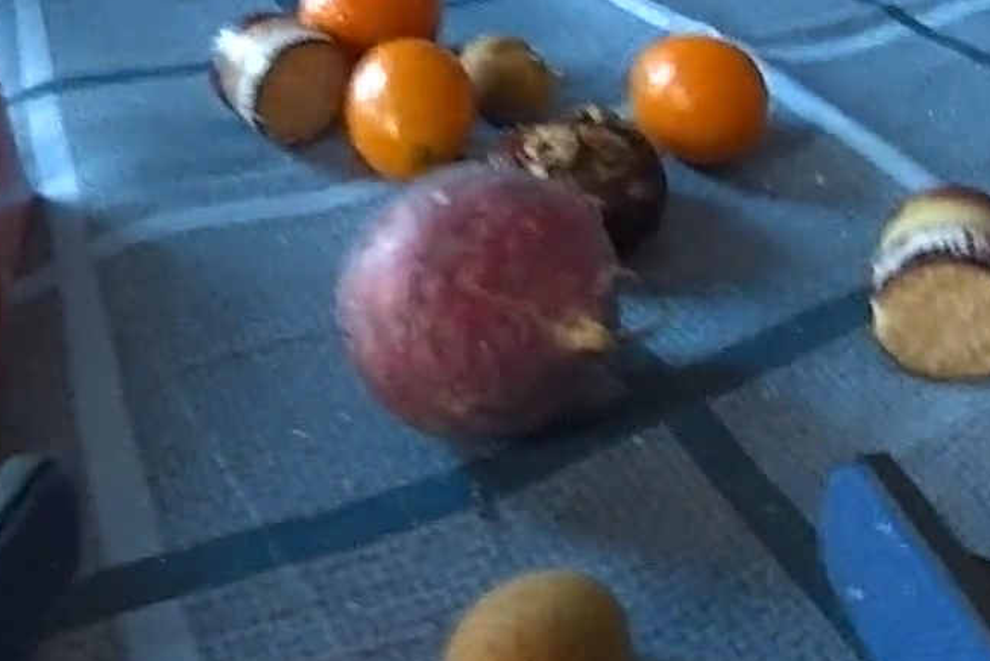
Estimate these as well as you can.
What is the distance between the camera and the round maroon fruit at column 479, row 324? 0.147 m.
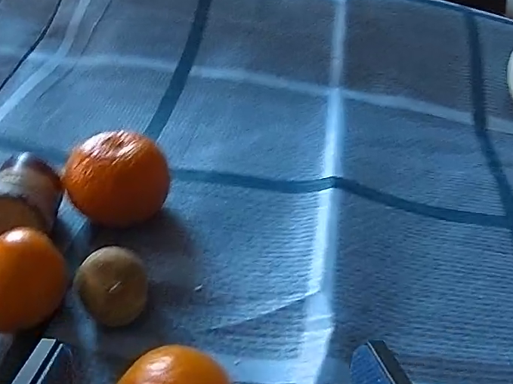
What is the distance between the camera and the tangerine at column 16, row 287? 0.148 m.
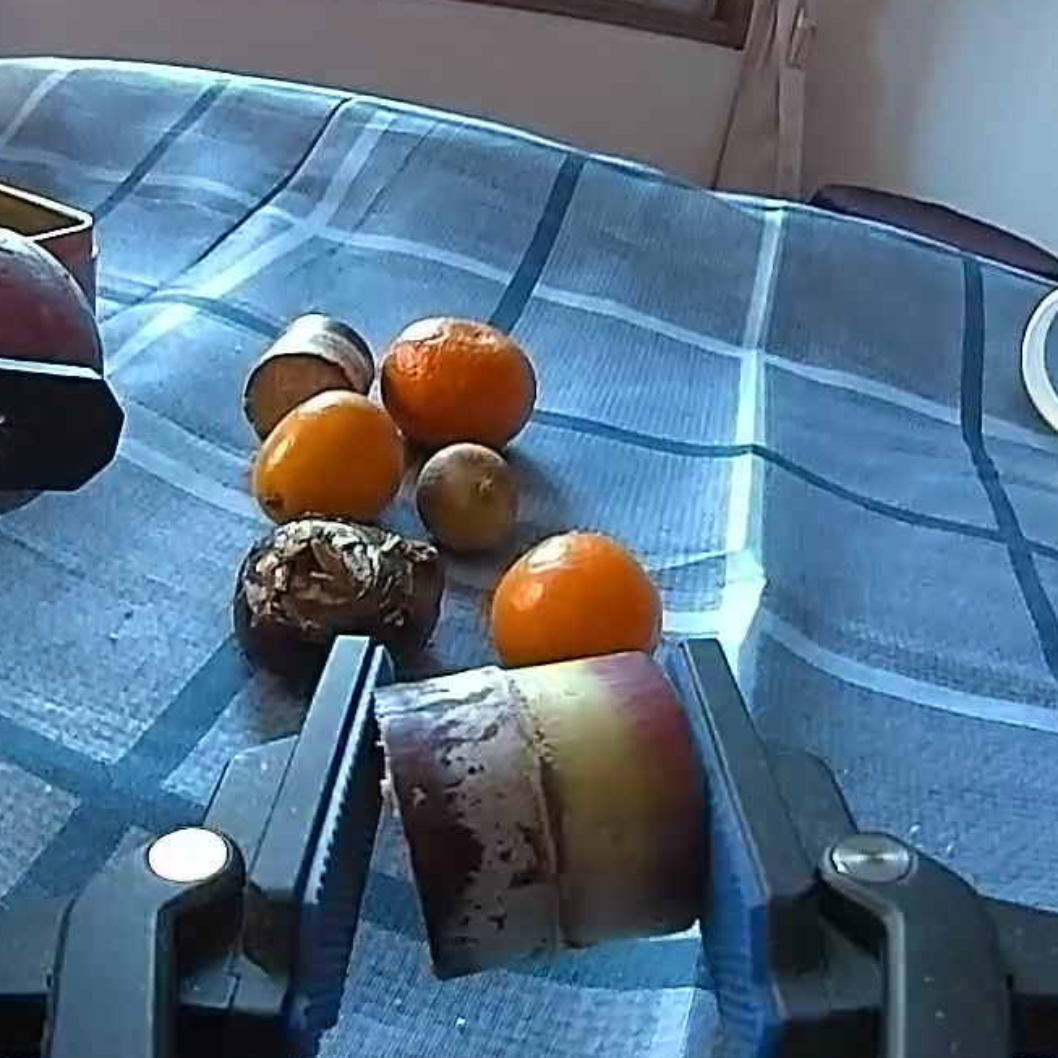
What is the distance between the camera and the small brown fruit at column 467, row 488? 0.248 m.
